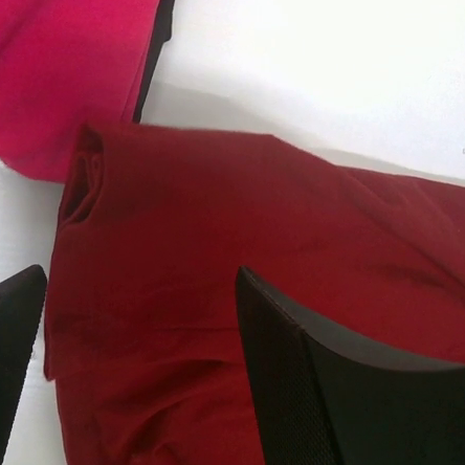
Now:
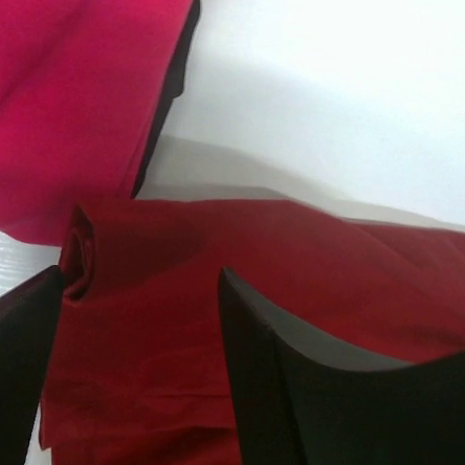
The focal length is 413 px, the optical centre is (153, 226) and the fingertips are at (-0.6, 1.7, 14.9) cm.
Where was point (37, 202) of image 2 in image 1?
[43, 136]
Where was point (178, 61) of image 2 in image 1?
[165, 8]
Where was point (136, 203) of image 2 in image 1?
[138, 128]
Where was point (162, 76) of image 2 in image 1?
[154, 15]
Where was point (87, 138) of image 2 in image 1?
[89, 70]
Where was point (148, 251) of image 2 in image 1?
[149, 175]
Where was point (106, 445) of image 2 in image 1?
[107, 378]
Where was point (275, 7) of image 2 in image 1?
out of view
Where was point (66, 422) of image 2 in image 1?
[70, 354]
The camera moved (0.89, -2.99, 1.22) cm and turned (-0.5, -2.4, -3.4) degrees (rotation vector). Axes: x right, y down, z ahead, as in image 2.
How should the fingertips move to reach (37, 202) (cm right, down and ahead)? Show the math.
In image 1: (43, 136)
Lens distortion: small
With the camera's turn undone = (43, 136) rotated by (0.5, 2.4, 3.4) degrees = (67, 127)
Disparity in y = 127 − 202 = -75 px
Pixels from centre = 127 − 226 = -99 px
Depth = (focal length × move down − pixels from centre × move ahead) ÷ disparity = (413 × (-2.99) − (-99) × 1.22) ÷ (-75) = (-1234.87 − (-120.78)) ÷ (-75) = -1114.09 ÷ (-75) = 14.9 cm
Right of the camera = (x − centre x) × depth ÷ focal length = (37 − 153) × 14.9 ÷ 413 = -4.2 cm
Down from the camera = (y − centre y) × depth ÷ focal length = (202 − 226) × 14.9 ÷ 413 = -0.9 cm
From the fingertips = (right, down, depth) − fingertips = (-4.2, -0.9, 14.9) − (-0.6, 1.7, 14.9) = (-3.6, -2.6, 0.0) cm
Would the fingertips close on that exact spot? no
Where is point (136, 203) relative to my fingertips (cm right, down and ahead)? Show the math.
In image 1: (138, 128)
Lens distortion: small
With the camera's turn undone = (138, 128) rotated by (0.5, 2.4, 3.4) degrees = (161, 124)
Disparity in y = 124 − 203 = -79 px
Pixels from centre = 124 − 226 = -102 px
Depth = (focal length × move down − pixels from centre × move ahead) ÷ disparity = (413 × (-2.99) − (-102) × 1.22) ÷ (-79) = (-1234.87 − (-124.44)) ÷ (-79) = -1110.43 ÷ (-79) = 14.1 cm
Right of the camera = (x − centre x) × depth ÷ focal length = (136 − 153) × 14.1 ÷ 413 = -0.6 cm
Down from the camera = (y − centre y) × depth ÷ focal length = (203 − 226) × 14.1 ÷ 413 = -0.8 cm
From the fingertips = (right, down, depth) − fingertips = (-0.6, -0.8, 14.1) − (-0.6, 1.7, 14.9) = (0.0, -2.5, -0.8) cm
Would the fingertips close on that exact spot? no
